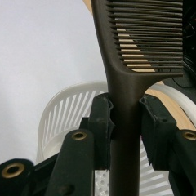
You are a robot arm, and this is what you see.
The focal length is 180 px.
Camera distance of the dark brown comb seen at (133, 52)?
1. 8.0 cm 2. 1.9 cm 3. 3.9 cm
1. 8.0 cm
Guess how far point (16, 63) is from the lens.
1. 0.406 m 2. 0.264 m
2. 0.264 m
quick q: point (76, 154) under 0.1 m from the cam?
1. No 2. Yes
2. Yes
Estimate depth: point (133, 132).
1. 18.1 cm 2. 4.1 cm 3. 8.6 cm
3. 8.6 cm
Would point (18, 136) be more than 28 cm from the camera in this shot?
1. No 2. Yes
1. No
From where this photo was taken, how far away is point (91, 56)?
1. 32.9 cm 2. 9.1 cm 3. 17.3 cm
1. 32.9 cm
